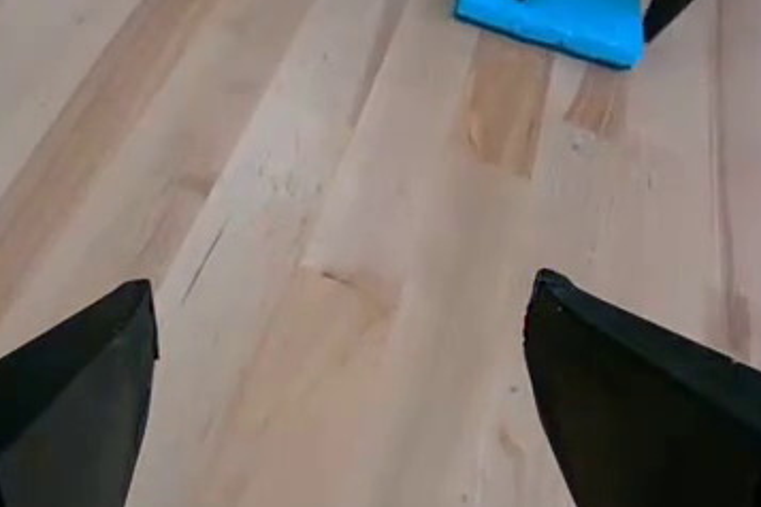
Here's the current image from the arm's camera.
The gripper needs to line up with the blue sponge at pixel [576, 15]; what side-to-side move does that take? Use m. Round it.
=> That's 0.15 m right.
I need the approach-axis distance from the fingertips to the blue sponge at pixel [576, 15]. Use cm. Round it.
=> Roughly 30 cm.
